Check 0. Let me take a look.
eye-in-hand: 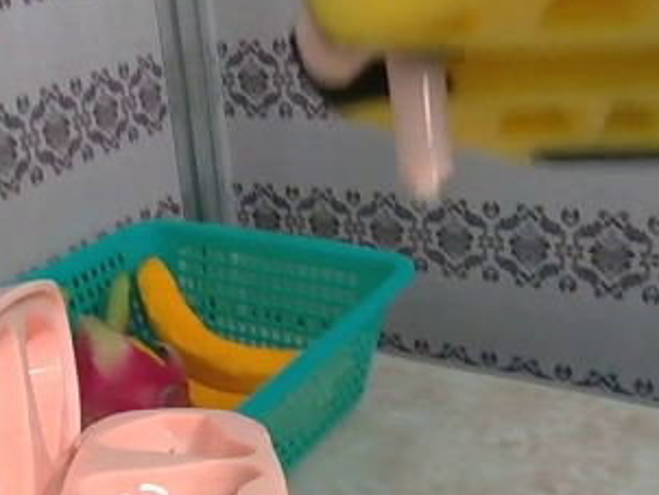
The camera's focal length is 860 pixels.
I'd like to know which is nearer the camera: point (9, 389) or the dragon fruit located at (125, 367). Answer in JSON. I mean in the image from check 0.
{"result": "point (9, 389)"}
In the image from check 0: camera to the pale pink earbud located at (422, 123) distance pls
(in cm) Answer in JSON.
{"result_cm": 10.3}
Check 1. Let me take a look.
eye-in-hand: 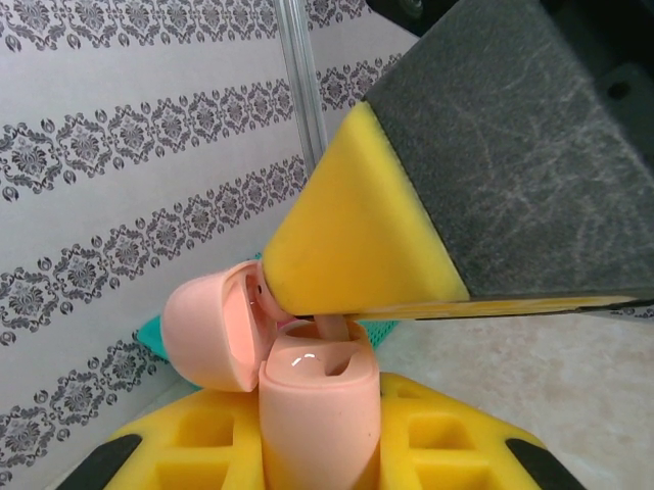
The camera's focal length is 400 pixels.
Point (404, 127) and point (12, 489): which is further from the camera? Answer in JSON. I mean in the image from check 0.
{"result": "point (404, 127)"}
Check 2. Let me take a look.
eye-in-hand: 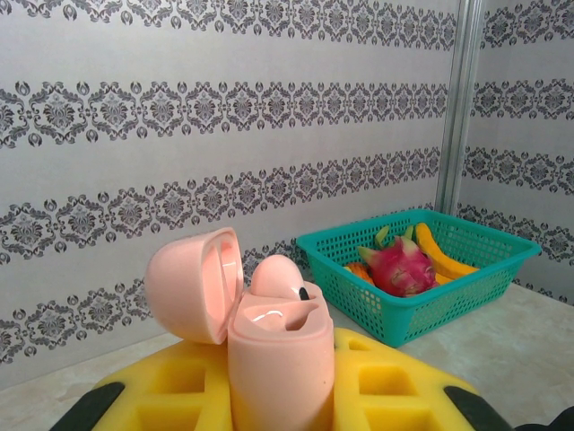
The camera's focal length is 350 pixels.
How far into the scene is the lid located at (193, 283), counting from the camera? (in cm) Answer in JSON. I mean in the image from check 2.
{"result_cm": 6.5}
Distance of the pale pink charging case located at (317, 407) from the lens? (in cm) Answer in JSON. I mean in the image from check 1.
{"result_cm": 5.9}
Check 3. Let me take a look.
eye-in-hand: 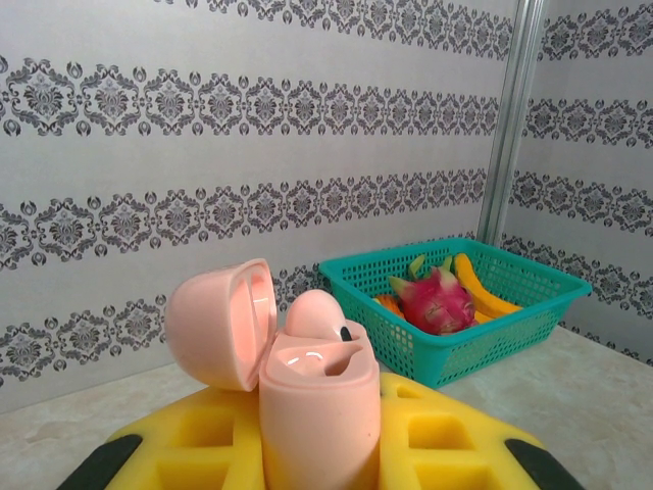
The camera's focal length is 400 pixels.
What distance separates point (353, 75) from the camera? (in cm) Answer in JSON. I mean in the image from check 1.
{"result_cm": 67.9}
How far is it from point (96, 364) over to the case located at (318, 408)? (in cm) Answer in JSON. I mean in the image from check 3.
{"result_cm": 52.5}
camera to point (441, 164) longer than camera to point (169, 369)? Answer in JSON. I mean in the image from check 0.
{"result": false}
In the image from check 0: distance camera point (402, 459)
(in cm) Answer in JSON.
{"result_cm": 57.9}
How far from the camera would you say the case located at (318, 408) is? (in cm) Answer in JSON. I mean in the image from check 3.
{"result_cm": 5.9}
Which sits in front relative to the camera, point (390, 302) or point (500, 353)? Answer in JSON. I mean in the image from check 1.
{"result": "point (390, 302)"}
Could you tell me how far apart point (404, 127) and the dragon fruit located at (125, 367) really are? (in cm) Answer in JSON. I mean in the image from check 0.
{"result_cm": 42.5}
